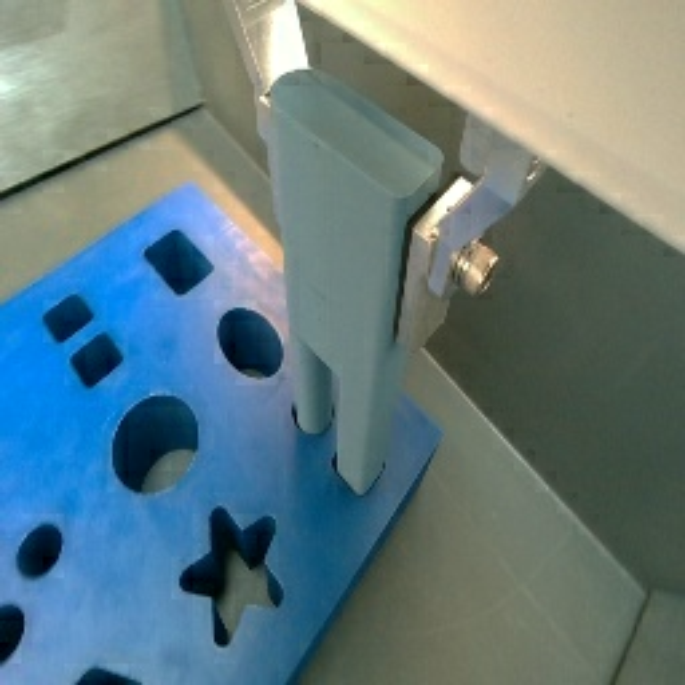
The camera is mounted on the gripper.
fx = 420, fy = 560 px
### From this vantage point, how far off is the point at [402, 210], in meters?
0.103

### Depth order question: does the point at [515, 584] come after the point at [309, 196] going away from the camera? Yes or no?
Yes.

### Say how far the point at [614, 108] is from the point at [309, 196]. In meters, please.
0.078

### From the camera's point of view, is the point at [365, 188] or the point at [413, 557] farther away?
point at [413, 557]

### please estimate depth for the point at [614, 108]
In meters, please.
0.064

### Between the point at [402, 210] and the point at [365, 188], what's the distance, in meters?
0.011

### What distance is the point at [322, 608] from the camera at, in meters?
0.186

